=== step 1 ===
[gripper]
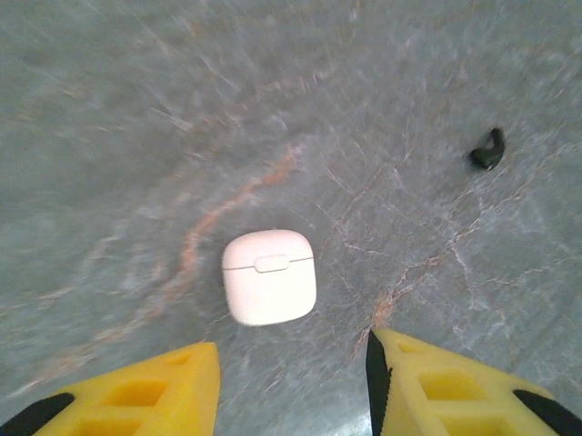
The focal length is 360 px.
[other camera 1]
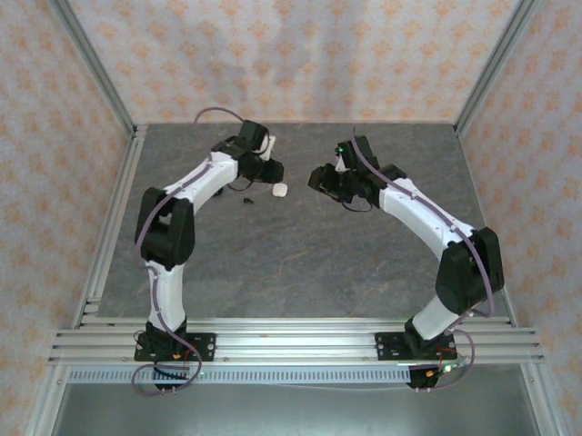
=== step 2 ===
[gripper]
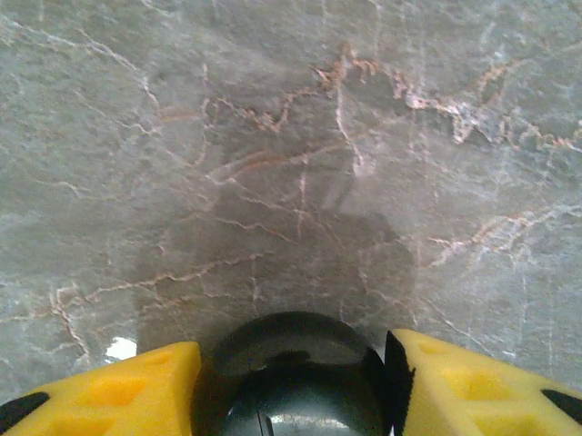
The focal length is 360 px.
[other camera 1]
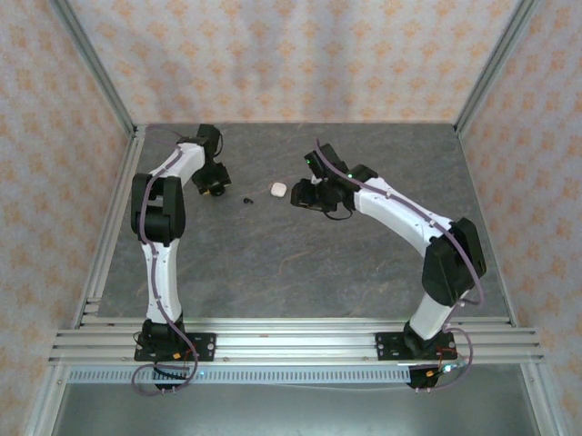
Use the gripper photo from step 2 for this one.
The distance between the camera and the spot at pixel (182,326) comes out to 9.4 cm.
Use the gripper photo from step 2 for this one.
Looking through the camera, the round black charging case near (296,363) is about 7.6 cm away.
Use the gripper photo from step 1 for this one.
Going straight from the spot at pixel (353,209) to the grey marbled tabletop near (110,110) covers 13.8 cm.
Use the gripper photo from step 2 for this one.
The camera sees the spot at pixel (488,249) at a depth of 9.3 cm.
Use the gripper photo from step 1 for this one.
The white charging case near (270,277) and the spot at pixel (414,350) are 10.0 cm apart.
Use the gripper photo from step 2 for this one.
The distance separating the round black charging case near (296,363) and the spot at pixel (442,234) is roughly 4.9 cm.
